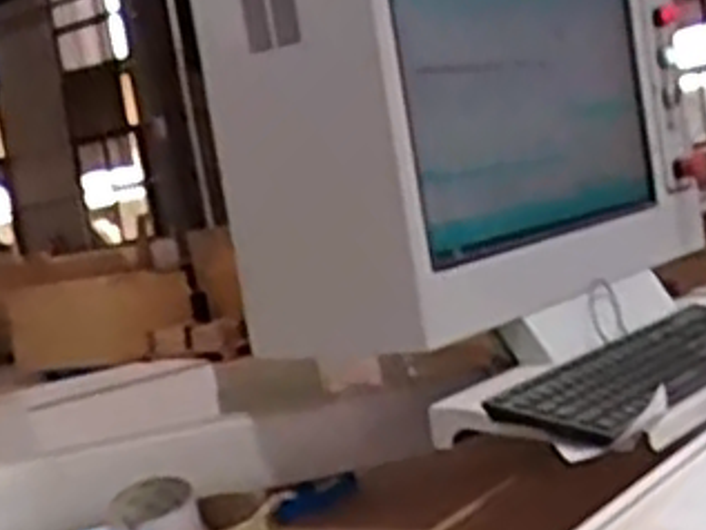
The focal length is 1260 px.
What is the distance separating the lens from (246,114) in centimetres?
122.4

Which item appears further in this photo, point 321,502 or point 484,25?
point 321,502

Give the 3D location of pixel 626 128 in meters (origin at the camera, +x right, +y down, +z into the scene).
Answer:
(0.309, -0.155, 1.419)

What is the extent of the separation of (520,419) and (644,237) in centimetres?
46.4

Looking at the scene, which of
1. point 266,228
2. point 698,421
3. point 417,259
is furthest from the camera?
point 266,228

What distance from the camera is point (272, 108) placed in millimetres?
1203

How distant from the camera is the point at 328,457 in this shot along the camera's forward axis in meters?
1.30

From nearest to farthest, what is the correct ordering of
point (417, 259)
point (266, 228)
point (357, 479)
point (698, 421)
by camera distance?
1. point (698, 421)
2. point (417, 259)
3. point (266, 228)
4. point (357, 479)

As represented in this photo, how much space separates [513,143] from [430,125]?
116mm

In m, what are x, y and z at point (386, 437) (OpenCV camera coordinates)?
(0.036, 0.183, 1.335)

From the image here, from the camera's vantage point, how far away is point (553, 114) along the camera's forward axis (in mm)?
1249

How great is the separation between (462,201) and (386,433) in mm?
300

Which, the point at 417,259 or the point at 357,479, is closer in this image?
the point at 417,259

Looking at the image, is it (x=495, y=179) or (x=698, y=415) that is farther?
(x=495, y=179)

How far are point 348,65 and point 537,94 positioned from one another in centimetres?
20.8

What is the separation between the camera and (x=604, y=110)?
1.37m

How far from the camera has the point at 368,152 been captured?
1153mm

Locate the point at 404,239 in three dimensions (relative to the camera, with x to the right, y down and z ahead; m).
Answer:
(0.047, -0.023, 1.154)

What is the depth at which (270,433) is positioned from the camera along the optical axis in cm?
130.0

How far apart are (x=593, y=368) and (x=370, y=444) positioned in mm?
297

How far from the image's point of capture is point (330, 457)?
130.2 cm

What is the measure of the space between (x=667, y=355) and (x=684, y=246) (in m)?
0.37

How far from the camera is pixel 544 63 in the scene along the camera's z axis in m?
1.23
